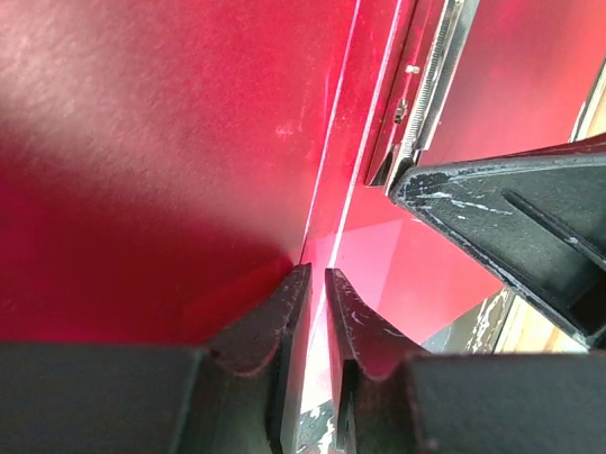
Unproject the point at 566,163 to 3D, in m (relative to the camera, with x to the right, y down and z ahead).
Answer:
(0.081, -0.020, 0.131)

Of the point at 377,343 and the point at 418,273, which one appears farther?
the point at 418,273

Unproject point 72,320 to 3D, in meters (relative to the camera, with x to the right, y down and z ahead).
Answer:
(-0.052, 0.021, 0.100)

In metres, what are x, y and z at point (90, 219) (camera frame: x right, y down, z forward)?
(-0.044, -0.002, 0.092)

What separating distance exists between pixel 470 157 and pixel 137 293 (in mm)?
161

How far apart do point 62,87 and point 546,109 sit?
260 millimetres

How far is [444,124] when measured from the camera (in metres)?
0.174

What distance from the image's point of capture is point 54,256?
3.55 inches

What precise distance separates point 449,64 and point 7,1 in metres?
0.129

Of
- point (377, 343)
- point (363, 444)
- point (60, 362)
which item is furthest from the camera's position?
point (377, 343)

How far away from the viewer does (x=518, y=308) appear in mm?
442

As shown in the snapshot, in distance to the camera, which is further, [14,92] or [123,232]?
[123,232]

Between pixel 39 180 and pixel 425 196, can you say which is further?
pixel 425 196

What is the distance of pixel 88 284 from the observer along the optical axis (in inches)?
3.88

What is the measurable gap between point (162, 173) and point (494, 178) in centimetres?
10.3

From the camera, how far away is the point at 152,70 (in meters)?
0.086

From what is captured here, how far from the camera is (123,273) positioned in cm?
10.3

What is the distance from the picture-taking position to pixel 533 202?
14.0 cm

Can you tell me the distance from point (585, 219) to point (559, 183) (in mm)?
15

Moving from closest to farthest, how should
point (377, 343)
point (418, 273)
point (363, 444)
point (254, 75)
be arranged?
point (363, 444)
point (377, 343)
point (254, 75)
point (418, 273)

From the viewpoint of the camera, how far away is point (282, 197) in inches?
5.07

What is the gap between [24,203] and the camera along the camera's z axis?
8.2cm

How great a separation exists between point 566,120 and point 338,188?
0.229 metres
